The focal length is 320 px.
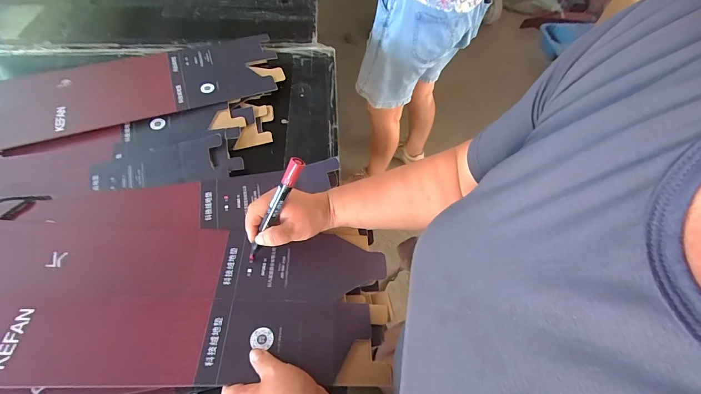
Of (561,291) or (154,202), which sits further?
(154,202)

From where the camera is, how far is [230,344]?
1.217 feet

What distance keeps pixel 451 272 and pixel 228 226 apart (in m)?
0.35

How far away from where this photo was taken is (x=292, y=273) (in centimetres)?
43.4

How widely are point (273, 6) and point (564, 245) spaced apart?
928 millimetres

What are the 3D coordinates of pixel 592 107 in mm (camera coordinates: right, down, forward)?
(146, -54, 190)

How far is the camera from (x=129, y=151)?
57.4cm

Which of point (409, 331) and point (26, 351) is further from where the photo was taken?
point (26, 351)

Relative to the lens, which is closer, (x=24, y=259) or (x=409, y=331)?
(x=409, y=331)

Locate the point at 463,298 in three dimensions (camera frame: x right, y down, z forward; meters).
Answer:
(0.077, 0.069, 0.215)

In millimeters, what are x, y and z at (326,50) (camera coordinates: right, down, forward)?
(-57, -349, 748)

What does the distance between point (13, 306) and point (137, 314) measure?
13.5 cm

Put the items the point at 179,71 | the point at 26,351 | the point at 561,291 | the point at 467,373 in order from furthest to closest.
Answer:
the point at 179,71 > the point at 26,351 > the point at 467,373 > the point at 561,291

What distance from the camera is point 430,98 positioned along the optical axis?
1.31 meters

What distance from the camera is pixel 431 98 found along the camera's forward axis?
1.30m

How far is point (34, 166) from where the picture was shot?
21.62 inches

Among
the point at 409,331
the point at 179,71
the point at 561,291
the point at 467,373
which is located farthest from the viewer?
the point at 179,71

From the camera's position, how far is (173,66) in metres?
0.69

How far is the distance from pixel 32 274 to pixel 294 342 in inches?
13.21

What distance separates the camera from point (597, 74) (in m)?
0.20

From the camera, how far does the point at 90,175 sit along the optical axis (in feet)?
1.80

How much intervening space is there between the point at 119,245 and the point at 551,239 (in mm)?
496

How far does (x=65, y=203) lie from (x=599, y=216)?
2.041 feet
